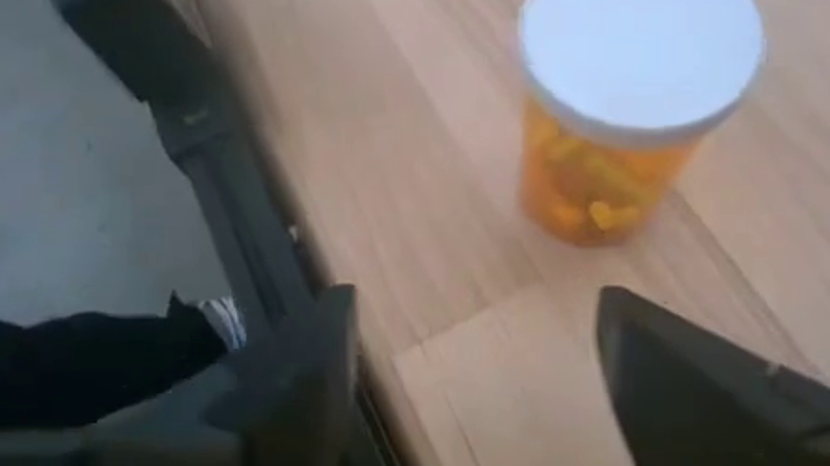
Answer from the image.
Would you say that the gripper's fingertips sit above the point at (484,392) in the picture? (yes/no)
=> Yes
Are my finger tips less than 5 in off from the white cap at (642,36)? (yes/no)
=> Yes
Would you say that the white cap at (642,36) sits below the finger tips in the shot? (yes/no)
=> No
